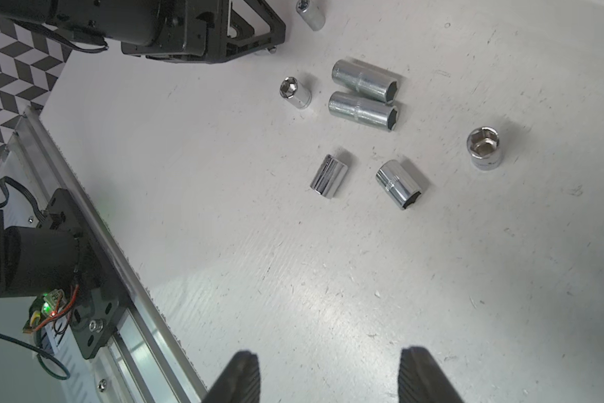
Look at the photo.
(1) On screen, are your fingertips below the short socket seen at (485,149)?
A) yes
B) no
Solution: A
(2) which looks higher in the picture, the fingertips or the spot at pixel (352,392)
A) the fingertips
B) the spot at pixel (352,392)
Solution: A
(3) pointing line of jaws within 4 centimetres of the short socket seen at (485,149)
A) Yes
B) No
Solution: B
